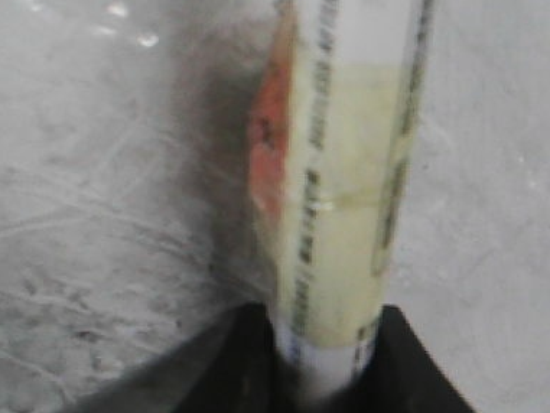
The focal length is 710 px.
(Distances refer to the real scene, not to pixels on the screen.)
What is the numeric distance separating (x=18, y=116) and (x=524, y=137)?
0.097 m

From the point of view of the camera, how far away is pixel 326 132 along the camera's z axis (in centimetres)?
8.1

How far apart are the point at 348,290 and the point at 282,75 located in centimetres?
3.1

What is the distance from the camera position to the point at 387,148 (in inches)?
3.26

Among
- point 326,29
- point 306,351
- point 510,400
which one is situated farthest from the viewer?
point 510,400

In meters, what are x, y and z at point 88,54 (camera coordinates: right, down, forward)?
(-0.025, -0.021, 0.097)

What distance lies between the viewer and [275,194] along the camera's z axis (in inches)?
3.96

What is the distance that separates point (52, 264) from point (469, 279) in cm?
8.6

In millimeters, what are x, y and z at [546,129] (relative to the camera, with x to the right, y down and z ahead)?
(57, -16, 145)

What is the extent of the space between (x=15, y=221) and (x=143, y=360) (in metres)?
0.033

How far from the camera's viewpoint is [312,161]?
8.4 cm

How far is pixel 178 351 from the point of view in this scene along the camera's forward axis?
0.123 meters

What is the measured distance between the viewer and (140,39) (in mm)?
99

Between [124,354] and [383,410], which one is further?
[124,354]

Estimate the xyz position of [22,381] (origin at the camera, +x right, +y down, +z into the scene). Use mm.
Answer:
(-37, 26, 112)

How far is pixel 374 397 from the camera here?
0.094 m

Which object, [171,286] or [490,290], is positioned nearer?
[171,286]

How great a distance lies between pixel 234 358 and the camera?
95 millimetres

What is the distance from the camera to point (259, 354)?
9.6cm

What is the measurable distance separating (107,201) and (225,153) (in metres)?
0.019

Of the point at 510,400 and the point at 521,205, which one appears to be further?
the point at 510,400

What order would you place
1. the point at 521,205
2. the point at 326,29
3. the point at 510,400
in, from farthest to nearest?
1. the point at 510,400
2. the point at 521,205
3. the point at 326,29
